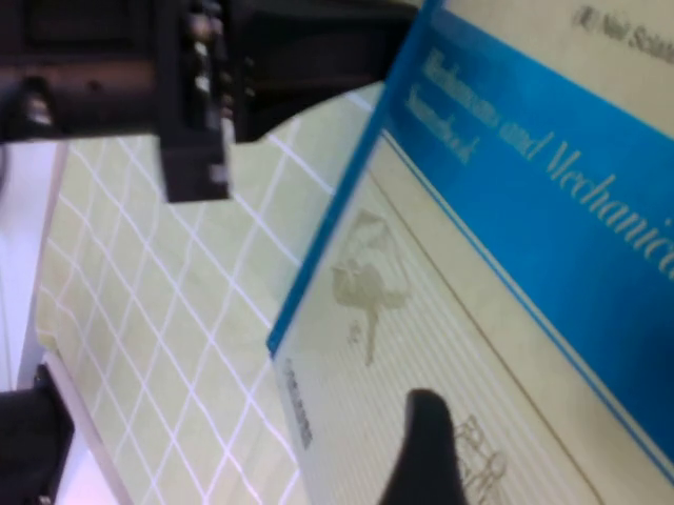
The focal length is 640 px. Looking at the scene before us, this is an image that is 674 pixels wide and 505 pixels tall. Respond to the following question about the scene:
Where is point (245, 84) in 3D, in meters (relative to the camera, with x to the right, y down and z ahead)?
(-0.029, -0.061, 0.214)

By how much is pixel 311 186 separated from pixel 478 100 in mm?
123

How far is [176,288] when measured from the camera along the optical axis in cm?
38.9

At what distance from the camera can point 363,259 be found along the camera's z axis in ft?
0.76

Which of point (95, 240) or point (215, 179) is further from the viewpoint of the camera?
point (95, 240)

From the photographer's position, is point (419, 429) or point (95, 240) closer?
point (419, 429)

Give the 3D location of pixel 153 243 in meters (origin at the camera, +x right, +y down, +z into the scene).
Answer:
(-0.115, -0.015, 0.410)

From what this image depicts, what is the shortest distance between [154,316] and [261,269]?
0.394 feet

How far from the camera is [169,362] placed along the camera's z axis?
395mm

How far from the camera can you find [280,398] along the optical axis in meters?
0.31

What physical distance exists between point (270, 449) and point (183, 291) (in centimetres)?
11.4

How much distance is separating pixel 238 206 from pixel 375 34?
14.4 centimetres

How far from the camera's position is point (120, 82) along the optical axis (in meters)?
0.20

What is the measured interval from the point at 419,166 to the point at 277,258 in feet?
0.41

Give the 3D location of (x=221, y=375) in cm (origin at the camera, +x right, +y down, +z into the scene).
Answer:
(-6.1, 6.0, 35.2)

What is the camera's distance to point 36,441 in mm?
487

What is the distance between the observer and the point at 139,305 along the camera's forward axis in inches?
16.74

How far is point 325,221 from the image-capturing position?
26.1cm

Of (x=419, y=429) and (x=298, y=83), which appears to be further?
(x=298, y=83)

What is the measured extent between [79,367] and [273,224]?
0.877ft

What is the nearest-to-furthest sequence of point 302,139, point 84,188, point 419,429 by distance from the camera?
1. point 419,429
2. point 302,139
3. point 84,188

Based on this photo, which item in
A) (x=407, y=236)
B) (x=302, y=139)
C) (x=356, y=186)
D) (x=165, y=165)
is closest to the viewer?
(x=165, y=165)

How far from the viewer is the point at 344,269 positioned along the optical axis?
24.4 cm
